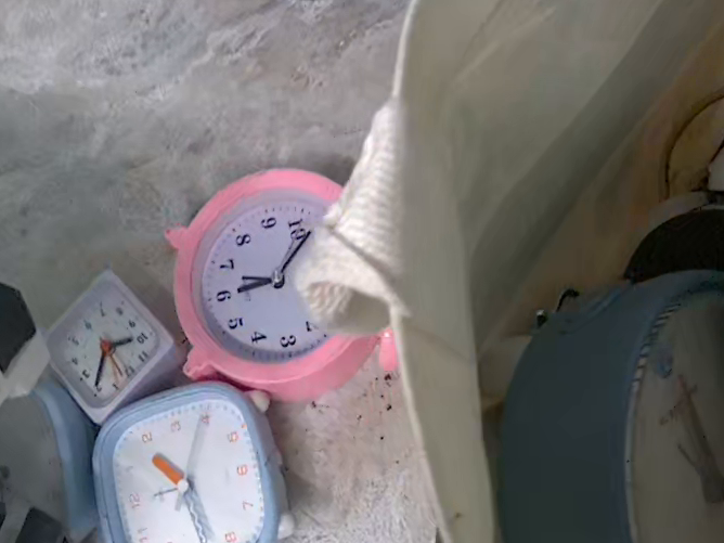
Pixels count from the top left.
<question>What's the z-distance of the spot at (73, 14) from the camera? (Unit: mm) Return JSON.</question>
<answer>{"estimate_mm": 477}</answer>
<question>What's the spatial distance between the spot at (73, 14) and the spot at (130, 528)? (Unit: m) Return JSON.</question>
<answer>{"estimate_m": 0.314}</answer>
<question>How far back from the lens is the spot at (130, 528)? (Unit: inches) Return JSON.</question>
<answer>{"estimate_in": 13.5}</answer>
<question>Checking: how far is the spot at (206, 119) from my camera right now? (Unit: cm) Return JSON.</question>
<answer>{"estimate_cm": 44.4}</answer>
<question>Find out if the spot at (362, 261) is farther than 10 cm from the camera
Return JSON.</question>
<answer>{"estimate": true}</answer>
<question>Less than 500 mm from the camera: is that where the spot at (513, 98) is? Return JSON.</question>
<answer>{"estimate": true}</answer>
